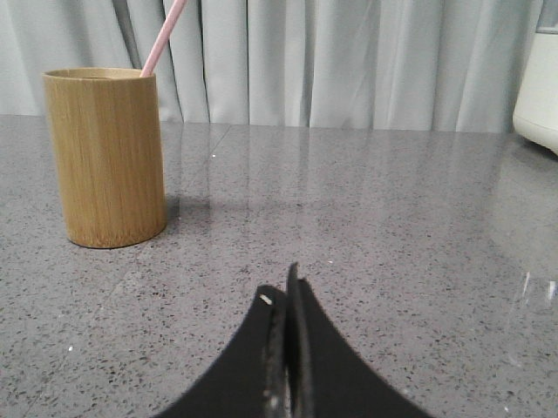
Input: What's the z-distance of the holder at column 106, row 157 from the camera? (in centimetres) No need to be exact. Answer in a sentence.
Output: Along the camera's viewing axis, the holder at column 106, row 157 is 31 cm out.
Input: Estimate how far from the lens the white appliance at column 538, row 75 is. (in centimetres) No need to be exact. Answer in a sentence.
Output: From the viewpoint of this photo, the white appliance at column 538, row 75 is 61 cm away.
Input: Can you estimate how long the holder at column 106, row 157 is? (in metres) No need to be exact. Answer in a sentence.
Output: Tip to tip, the holder at column 106, row 157 measures about 0.15 m.
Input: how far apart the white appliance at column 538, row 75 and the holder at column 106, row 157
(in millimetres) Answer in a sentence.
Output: The straight-line distance between the white appliance at column 538, row 75 and the holder at column 106, row 157 is 590 mm.
